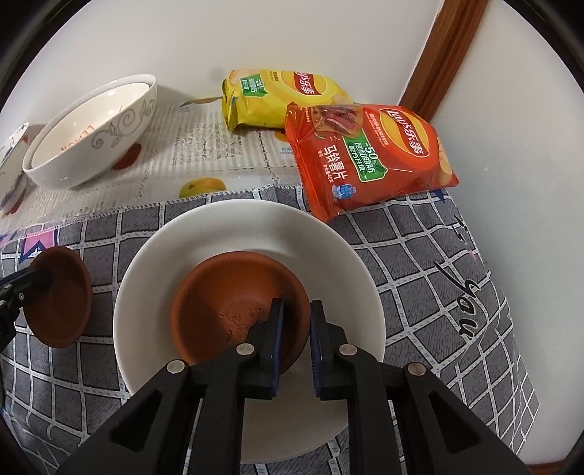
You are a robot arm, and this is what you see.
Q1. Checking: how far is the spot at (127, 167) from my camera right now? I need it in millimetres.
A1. around 180 mm

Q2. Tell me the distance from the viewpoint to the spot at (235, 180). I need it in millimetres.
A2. around 182 mm

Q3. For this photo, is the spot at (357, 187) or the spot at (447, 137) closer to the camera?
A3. the spot at (357, 187)

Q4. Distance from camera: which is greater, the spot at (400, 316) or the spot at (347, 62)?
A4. the spot at (347, 62)

